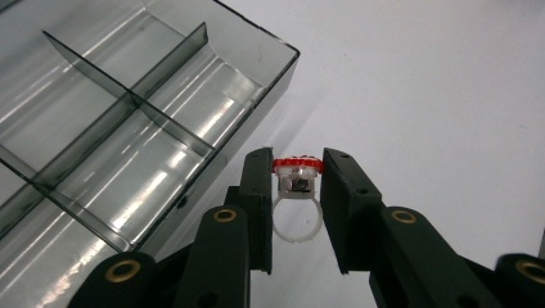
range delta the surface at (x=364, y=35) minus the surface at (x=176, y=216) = 9 cm
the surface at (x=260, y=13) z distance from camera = 21 cm
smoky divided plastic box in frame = true
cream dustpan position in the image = no cream dustpan in view
